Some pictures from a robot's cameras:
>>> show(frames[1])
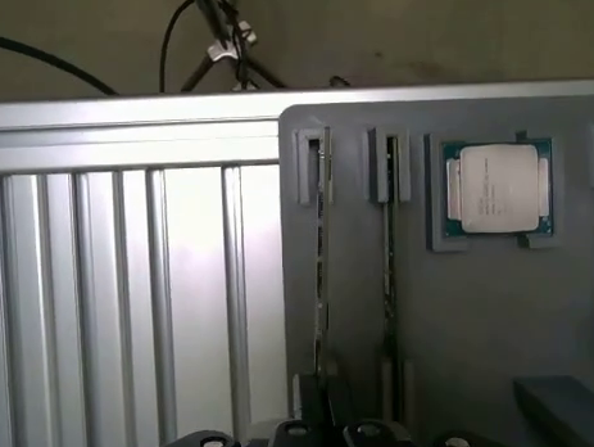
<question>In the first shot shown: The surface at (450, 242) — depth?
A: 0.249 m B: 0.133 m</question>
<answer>A</answer>
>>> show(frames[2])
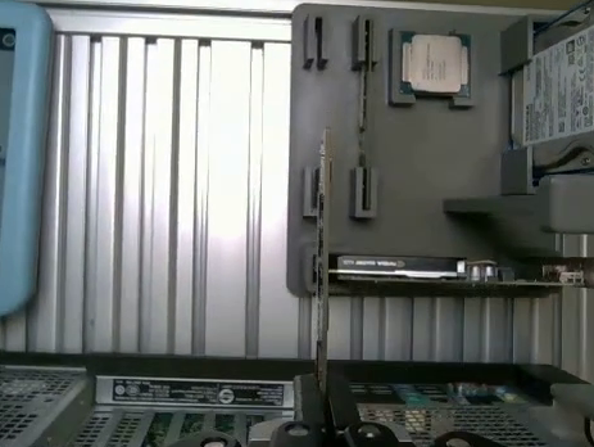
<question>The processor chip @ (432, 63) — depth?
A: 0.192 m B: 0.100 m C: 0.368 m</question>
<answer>C</answer>
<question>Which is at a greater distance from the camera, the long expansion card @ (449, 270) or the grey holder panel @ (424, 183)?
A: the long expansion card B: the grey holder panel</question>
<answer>B</answer>
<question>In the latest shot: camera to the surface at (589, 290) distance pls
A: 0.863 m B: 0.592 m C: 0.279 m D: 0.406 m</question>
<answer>D</answer>
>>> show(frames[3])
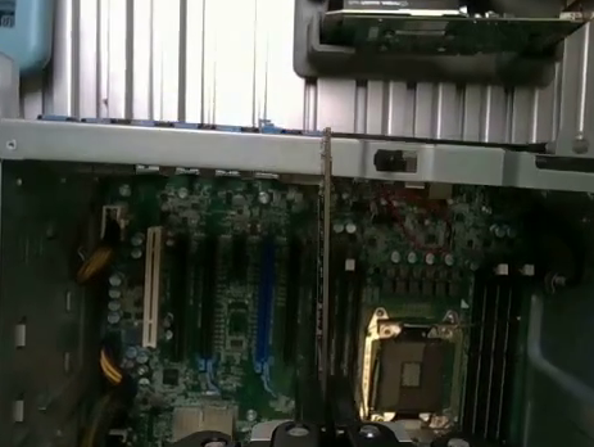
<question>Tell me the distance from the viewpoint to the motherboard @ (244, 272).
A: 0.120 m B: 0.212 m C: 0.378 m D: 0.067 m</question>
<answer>C</answer>
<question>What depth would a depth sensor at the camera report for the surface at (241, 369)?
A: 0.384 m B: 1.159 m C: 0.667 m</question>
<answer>A</answer>
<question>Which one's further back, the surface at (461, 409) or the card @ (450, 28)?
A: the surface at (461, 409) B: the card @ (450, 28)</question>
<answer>A</answer>
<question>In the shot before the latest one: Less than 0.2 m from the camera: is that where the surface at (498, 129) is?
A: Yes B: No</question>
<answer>B</answer>
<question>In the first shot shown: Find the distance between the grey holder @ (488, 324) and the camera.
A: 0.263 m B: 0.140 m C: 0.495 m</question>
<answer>A</answer>
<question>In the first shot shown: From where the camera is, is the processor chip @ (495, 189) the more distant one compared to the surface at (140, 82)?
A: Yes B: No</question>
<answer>B</answer>
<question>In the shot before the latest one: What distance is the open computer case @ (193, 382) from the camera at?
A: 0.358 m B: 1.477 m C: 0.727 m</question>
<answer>A</answer>
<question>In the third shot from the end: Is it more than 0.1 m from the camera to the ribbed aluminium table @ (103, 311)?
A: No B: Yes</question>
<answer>B</answer>
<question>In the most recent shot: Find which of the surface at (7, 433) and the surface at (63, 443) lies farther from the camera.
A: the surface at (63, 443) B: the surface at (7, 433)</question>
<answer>A</answer>
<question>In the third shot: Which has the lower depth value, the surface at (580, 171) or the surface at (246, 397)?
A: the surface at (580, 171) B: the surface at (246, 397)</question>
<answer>A</answer>
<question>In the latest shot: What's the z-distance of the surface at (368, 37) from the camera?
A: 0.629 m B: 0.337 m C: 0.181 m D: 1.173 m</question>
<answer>B</answer>
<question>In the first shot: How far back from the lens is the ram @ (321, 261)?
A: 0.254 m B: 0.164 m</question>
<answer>A</answer>
